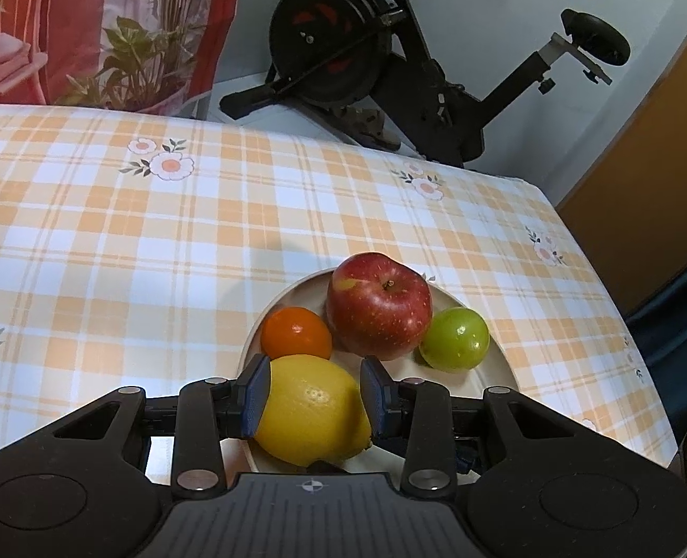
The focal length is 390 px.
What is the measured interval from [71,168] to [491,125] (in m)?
1.329

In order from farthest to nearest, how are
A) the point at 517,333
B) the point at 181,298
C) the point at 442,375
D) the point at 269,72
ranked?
the point at 269,72
the point at 517,333
the point at 442,375
the point at 181,298

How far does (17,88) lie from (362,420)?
632 mm

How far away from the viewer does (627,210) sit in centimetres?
65.9

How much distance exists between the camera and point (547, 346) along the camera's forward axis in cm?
34.0

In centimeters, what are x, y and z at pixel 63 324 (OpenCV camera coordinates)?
(-16.4, 2.8, 18.9)

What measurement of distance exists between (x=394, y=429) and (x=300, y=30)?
1361mm

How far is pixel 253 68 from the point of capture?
137.8cm

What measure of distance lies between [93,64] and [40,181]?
443 millimetres

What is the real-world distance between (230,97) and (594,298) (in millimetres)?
1240

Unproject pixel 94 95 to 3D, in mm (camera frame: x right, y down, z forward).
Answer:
(-447, -335, 552)

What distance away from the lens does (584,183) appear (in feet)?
2.296

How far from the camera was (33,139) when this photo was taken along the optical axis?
255 mm

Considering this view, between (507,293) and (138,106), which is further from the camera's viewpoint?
(138,106)

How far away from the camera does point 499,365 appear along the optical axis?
0.884 feet

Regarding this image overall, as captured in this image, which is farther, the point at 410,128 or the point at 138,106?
the point at 410,128

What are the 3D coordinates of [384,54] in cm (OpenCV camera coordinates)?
(13.8, -68.6, 106.3)

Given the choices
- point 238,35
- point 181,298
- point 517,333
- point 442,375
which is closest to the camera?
point 181,298

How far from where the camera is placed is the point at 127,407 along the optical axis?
8.0 cm

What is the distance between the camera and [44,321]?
7.23 inches

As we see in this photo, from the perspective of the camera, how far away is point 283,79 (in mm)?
1280

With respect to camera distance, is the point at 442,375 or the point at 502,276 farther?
the point at 502,276

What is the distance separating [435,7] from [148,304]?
139.3cm
